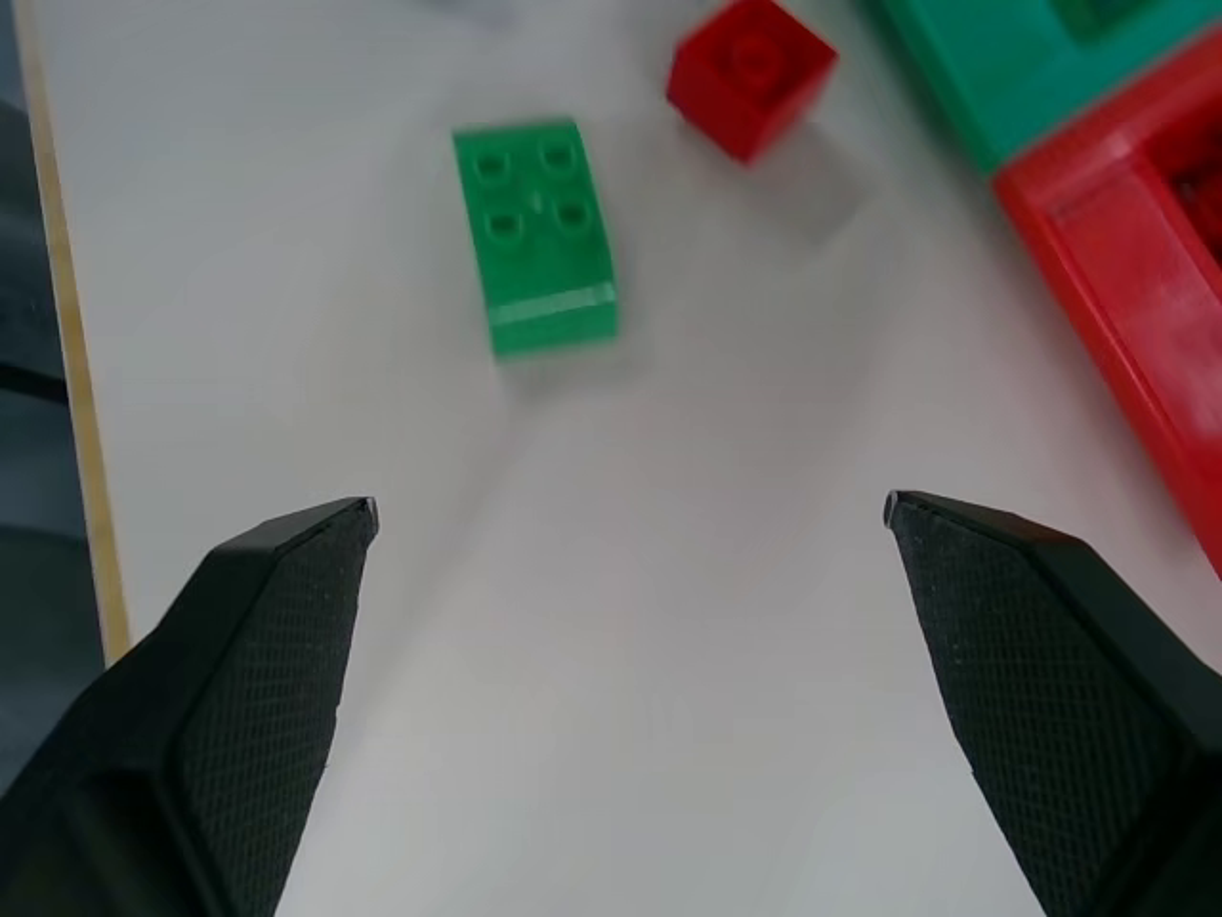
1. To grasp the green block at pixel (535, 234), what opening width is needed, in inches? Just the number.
1.2
